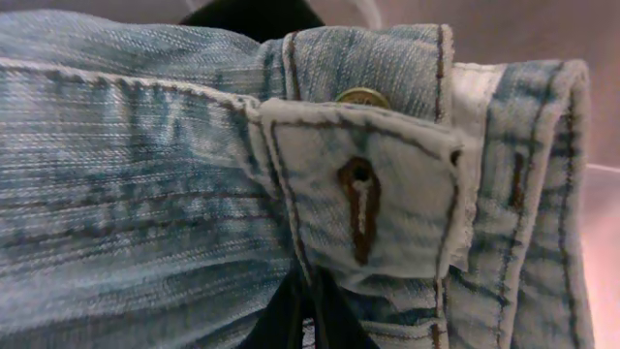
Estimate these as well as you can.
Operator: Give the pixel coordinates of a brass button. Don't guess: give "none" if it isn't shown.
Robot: (361, 95)
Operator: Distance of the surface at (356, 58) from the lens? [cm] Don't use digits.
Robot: Eight centimetres
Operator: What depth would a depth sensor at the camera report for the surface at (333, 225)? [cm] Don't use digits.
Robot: Eight centimetres
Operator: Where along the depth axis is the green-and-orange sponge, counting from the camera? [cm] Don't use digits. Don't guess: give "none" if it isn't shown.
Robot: none
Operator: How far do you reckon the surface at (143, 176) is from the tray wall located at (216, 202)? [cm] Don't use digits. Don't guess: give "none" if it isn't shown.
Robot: none
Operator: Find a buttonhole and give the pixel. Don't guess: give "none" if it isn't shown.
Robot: (360, 203)
